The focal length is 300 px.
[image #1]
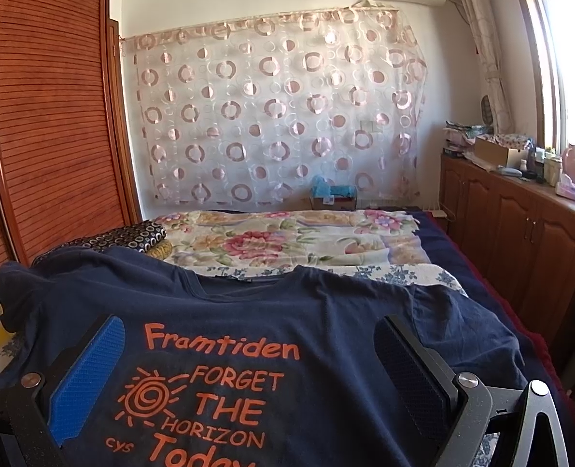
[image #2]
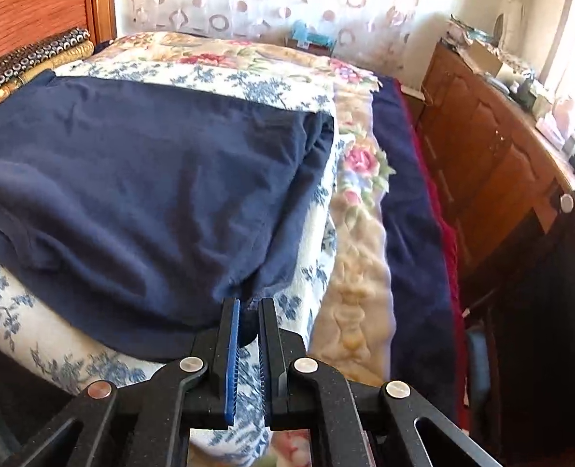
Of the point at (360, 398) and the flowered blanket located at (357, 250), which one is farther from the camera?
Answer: flowered blanket located at (357, 250)
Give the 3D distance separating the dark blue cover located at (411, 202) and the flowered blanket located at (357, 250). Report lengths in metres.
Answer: 0.25
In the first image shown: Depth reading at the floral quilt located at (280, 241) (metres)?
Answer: 1.25
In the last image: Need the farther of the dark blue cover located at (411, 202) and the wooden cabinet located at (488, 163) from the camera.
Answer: wooden cabinet
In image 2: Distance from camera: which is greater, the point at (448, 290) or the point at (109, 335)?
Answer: point at (448, 290)
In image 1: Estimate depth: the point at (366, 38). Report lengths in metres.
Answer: 1.86
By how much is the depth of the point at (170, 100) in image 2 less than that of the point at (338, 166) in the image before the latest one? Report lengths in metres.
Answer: 1.81
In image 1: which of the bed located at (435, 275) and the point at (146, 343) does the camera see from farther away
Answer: bed located at (435, 275)
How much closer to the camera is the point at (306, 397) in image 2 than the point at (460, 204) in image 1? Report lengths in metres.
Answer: 1.78
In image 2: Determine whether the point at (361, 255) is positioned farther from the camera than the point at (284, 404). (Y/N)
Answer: Y
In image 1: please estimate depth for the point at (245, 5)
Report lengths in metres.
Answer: 1.87
